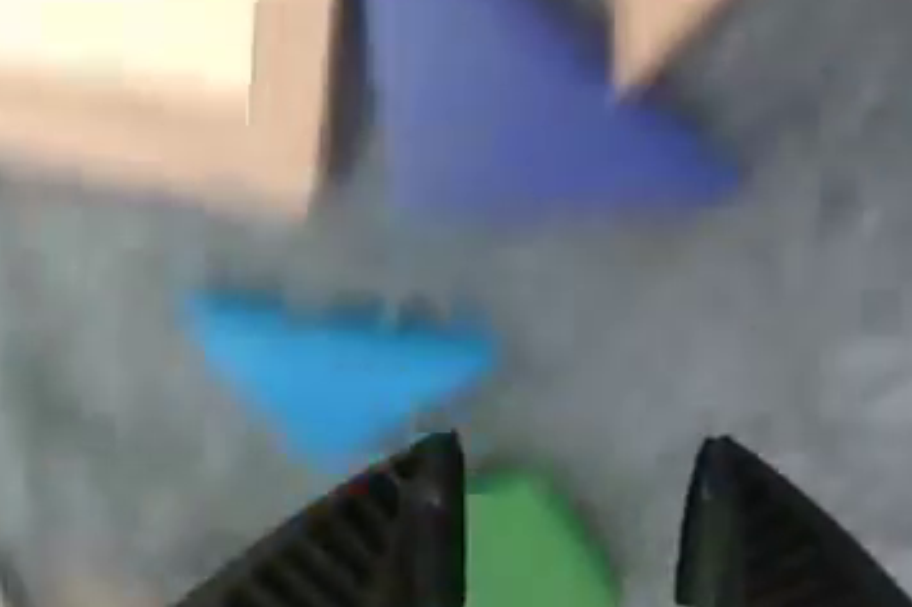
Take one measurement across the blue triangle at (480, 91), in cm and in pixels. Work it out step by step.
Actual span ≈ 3.4 cm
Edge pixels: (393, 191), (554, 9)
Apparent span = √((554 - 393)² + (191 - 9)²) = 243 px
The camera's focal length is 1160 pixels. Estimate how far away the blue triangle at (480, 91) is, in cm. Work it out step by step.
Distance from the camera = focal length × actual span / apparent span = 1160 × 3.4 / 243 = 16.2 cm
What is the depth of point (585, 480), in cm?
19.3
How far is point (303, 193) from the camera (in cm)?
16.4
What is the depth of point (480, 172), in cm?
16.1
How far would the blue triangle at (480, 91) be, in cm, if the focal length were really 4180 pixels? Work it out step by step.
Distance from the camera = focal length × actual span / apparent span = 4180 × 3.4 / 243 = 58.5 cm
